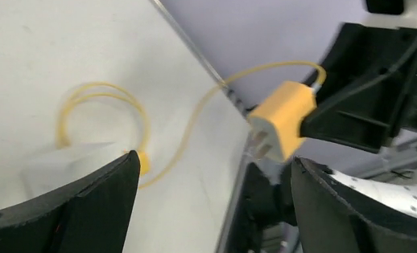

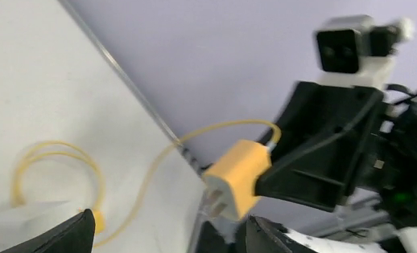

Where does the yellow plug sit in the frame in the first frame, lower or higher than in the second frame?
Higher.
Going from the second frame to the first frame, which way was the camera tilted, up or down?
Down.
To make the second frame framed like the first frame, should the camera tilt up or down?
Down.
